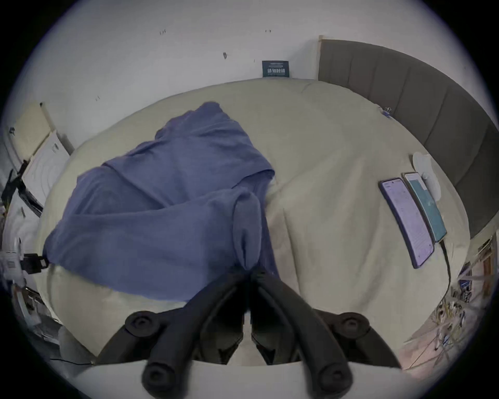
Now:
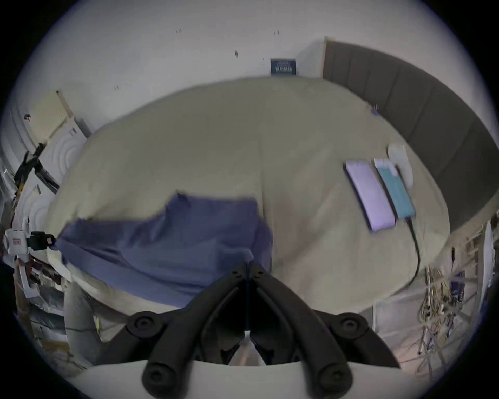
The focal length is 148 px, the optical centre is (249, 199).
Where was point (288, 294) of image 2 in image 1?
on the gripper
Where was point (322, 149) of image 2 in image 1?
[347, 157]
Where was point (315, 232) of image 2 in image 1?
[361, 272]
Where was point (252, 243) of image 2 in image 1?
hidden
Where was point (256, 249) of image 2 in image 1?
hidden
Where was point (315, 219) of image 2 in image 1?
[360, 254]
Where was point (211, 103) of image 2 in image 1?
hidden
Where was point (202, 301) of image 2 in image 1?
on the gripper
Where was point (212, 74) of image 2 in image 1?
[202, 79]
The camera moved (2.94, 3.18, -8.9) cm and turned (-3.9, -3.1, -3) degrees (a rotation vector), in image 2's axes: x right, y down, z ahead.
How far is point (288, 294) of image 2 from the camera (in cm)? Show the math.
Same point in image 1: it moves with the camera, so can't triangulate
Estimated depth ≈ 6.5 cm
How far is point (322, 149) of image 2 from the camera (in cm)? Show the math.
Same point in image 1: (347, 157)
Lens distortion: too large to triangulate
Estimated depth ≈ 29.8 cm
